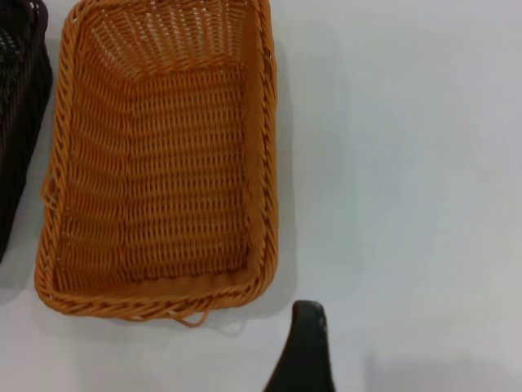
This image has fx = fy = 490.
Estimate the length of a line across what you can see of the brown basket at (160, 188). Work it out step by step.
Real span ≈ 19.5 cm
Edges: (50, 162), (275, 162)
Span in the image = 275 - 50 = 225 px
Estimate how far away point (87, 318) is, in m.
0.47
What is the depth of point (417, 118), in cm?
47.7
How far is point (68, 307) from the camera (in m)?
0.37
